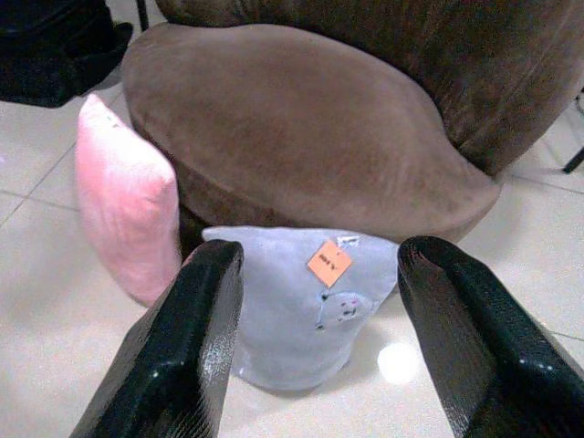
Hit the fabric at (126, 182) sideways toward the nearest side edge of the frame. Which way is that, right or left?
left
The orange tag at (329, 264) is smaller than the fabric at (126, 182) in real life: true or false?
true
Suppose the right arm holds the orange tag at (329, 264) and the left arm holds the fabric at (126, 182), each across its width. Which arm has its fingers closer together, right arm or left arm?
right arm
